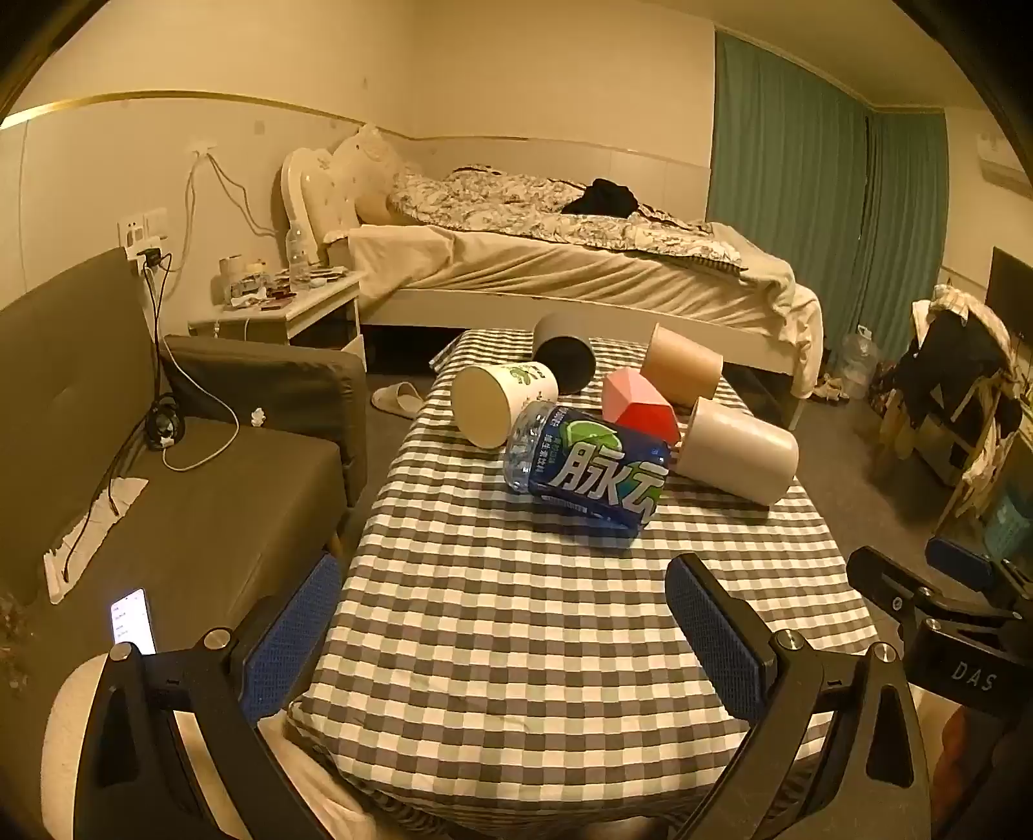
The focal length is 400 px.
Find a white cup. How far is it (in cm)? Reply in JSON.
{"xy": [489, 395], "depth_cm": 31.8}
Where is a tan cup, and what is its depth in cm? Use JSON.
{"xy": [683, 369], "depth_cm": 38.8}
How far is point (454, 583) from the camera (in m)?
0.230
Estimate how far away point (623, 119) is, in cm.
191.7
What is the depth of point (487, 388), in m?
0.317
